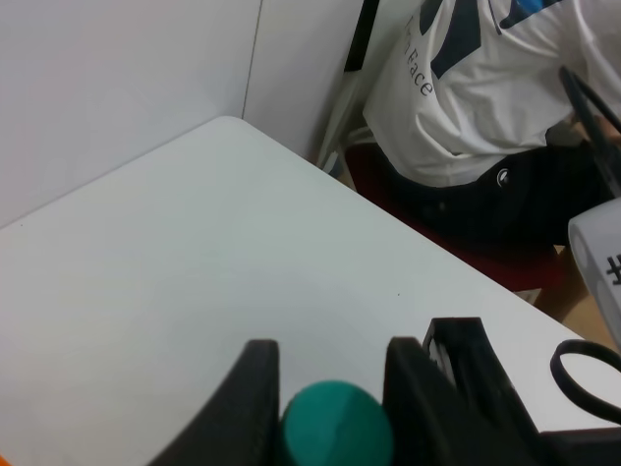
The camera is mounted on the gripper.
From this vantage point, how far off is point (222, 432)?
9 cm
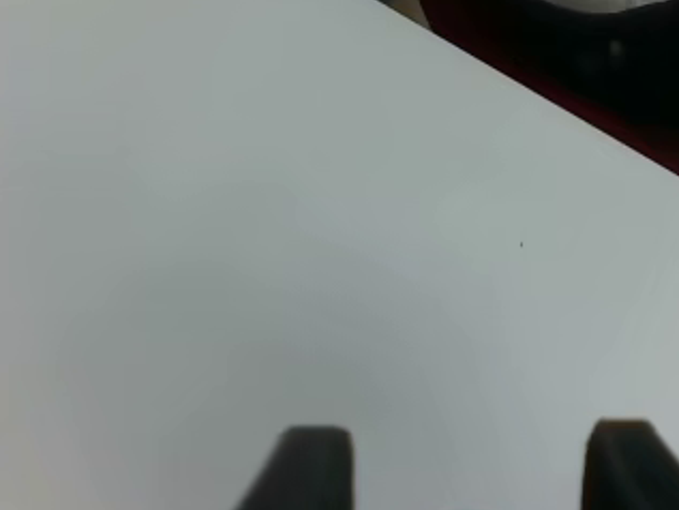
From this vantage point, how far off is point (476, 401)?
51 cm
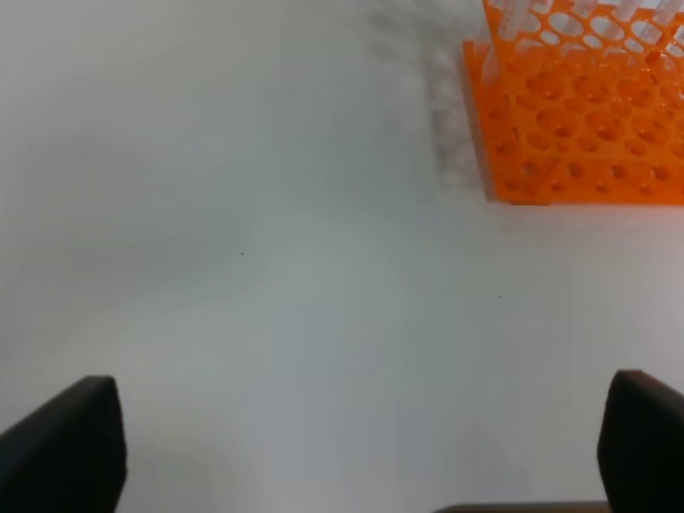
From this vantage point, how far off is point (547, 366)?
42 cm
